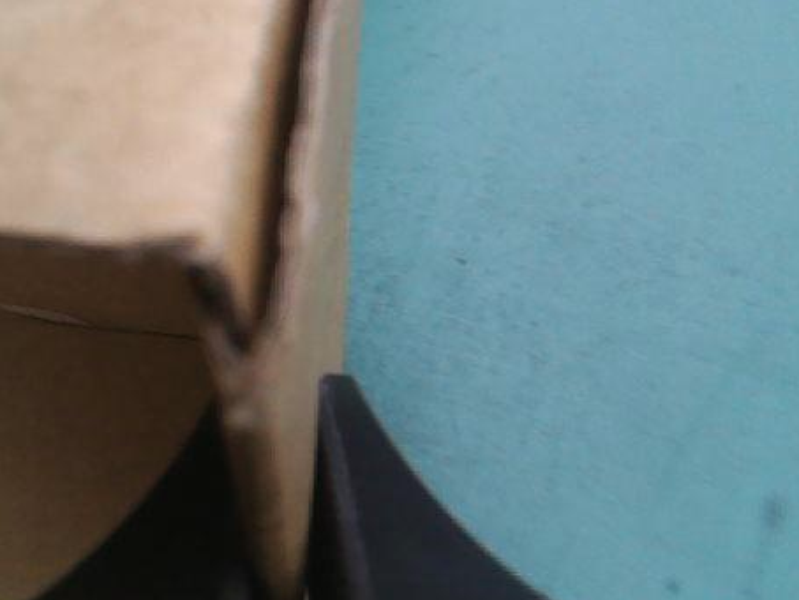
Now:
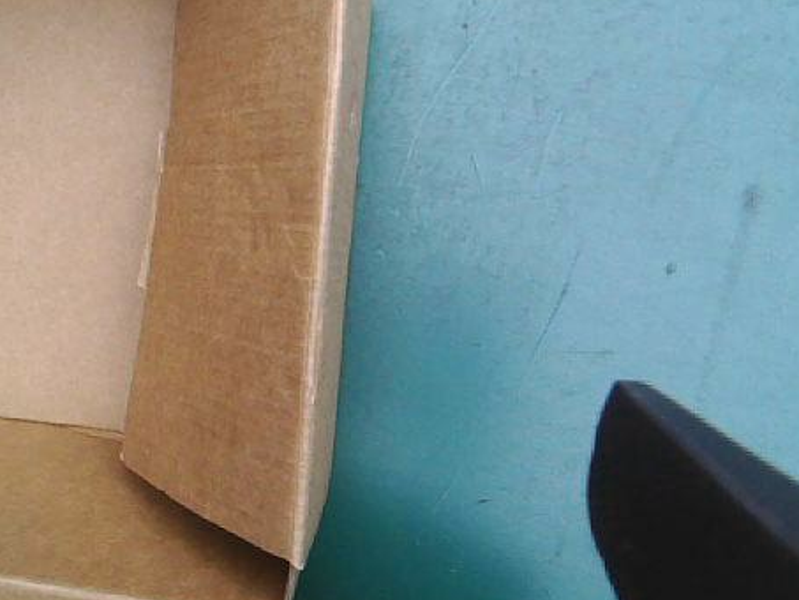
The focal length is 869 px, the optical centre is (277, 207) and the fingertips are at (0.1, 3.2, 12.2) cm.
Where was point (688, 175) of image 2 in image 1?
[702, 473]
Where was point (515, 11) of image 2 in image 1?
[520, 255]
